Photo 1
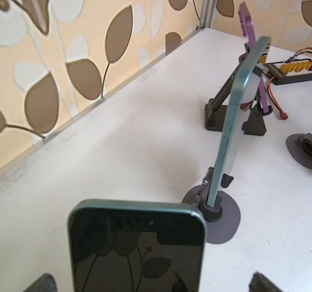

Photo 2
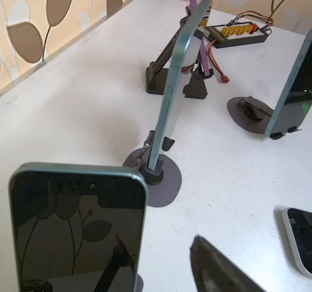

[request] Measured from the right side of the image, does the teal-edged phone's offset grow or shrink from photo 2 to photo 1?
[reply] shrink
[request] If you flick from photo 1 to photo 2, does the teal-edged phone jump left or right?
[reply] left
